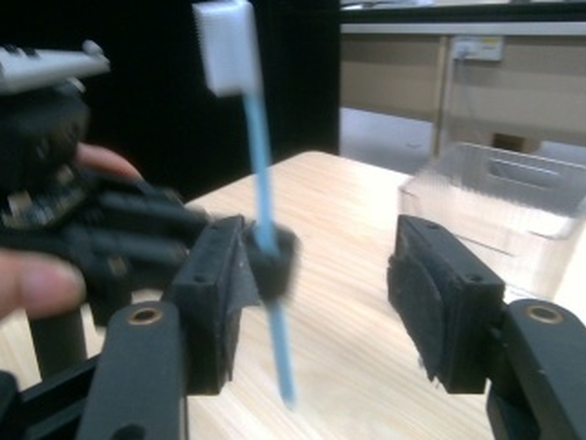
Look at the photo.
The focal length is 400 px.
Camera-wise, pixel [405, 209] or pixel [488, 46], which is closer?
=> pixel [405, 209]
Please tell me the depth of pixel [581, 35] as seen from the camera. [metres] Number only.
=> 1.219
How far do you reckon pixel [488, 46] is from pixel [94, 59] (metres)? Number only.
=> 1.649
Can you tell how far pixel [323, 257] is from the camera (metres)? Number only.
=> 0.406
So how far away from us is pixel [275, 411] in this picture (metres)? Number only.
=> 0.262
